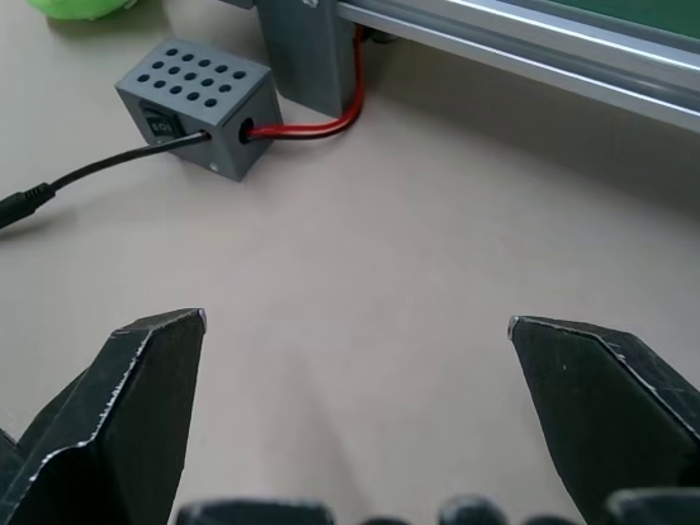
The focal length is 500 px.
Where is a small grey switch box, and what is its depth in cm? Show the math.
Pixel: (189, 88)
Edge pixels: (128, 73), (257, 126)
Apparent size = √((257 - 128)² + (126 - 73)²) = 139 px
Real size ≈ 6.3 cm
Depth = focal length · real size / apparent size = 500 · 6.3 / 139 = 22.7 cm
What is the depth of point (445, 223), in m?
0.20
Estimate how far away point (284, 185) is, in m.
0.22
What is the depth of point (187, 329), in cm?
8.8
